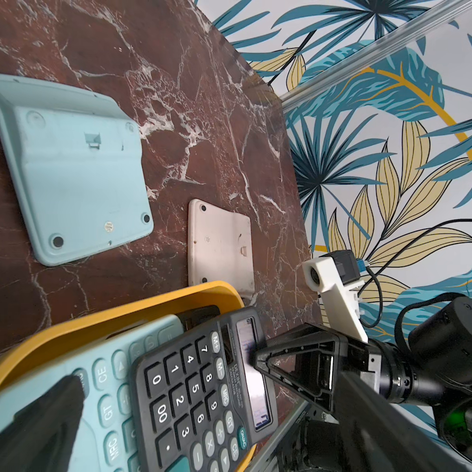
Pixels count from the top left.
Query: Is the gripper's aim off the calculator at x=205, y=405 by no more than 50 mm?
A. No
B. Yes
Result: A
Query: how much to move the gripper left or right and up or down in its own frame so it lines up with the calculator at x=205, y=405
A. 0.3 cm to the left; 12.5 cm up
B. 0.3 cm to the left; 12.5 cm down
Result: B
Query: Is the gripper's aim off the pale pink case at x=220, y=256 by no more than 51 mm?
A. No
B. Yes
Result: A
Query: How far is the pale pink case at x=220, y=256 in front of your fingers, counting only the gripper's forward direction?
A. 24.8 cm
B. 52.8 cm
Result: A
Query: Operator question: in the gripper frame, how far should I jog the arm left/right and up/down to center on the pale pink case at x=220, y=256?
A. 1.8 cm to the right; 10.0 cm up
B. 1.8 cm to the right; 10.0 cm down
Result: B
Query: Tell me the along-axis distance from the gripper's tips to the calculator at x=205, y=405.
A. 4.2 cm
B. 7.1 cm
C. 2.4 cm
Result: B
